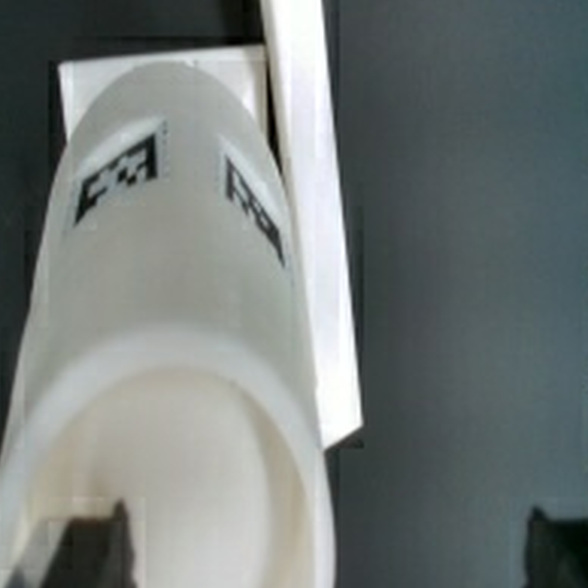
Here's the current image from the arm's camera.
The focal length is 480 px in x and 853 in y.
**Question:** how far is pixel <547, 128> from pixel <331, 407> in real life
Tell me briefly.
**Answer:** My estimate is 14.8 cm.

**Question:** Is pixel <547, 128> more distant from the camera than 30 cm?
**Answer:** Nope

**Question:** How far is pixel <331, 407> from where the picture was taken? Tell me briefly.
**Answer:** I'd estimate 22.4 cm.

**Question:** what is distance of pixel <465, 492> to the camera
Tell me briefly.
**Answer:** The depth is 29.1 cm.

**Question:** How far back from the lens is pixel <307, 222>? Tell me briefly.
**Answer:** Close to 20.7 cm.

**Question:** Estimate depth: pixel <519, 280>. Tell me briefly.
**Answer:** Somewhere near 27.3 cm.

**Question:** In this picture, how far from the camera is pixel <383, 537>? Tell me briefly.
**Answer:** 28.3 cm or so.

